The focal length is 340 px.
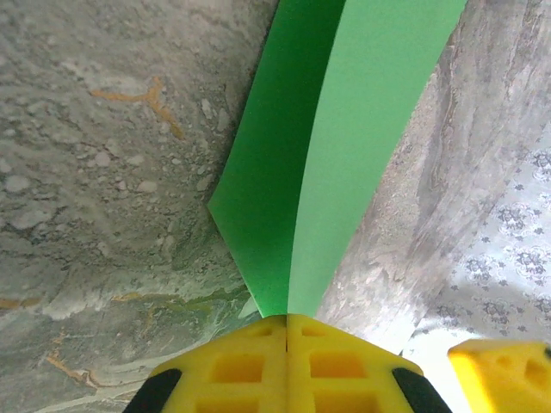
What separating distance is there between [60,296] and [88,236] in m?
0.016

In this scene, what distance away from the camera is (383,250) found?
237 mm

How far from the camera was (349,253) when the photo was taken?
0.192 meters

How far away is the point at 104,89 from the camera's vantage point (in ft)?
0.200

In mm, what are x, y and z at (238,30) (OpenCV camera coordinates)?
(-9, -39, 74)

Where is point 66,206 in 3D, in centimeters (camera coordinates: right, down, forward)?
(-4.2, 0.0, 6.7)

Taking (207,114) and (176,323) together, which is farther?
(176,323)

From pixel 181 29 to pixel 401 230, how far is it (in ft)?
0.702

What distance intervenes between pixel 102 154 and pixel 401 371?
70 millimetres

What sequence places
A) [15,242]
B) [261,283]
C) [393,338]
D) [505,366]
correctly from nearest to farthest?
1. [15,242]
2. [261,283]
3. [505,366]
4. [393,338]

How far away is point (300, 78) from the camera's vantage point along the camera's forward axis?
0.075 metres

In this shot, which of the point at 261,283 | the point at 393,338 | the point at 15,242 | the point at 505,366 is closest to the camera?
the point at 15,242

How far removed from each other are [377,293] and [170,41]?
27.1 cm

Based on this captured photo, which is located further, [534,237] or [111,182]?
[534,237]

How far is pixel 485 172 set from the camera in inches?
14.77

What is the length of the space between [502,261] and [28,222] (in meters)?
0.742

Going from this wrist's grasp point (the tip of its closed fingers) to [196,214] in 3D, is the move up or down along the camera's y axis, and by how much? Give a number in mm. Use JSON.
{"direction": "up", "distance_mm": 33}

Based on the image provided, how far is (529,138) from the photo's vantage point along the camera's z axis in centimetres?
48.6

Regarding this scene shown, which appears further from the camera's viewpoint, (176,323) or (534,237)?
(534,237)

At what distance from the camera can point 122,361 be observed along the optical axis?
10.0cm

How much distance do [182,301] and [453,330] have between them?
0.713 metres

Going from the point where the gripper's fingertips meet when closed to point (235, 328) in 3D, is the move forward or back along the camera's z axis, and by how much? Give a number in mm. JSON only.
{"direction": "forward", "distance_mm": 48}

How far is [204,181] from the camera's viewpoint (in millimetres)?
89

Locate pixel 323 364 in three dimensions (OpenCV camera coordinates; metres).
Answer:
(0.009, 0.033, 0.071)

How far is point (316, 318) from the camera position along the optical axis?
206 millimetres

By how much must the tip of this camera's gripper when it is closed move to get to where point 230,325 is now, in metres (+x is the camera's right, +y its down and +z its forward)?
(-0.021, 0.013, 0.043)

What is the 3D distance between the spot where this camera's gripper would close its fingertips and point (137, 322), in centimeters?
4.3
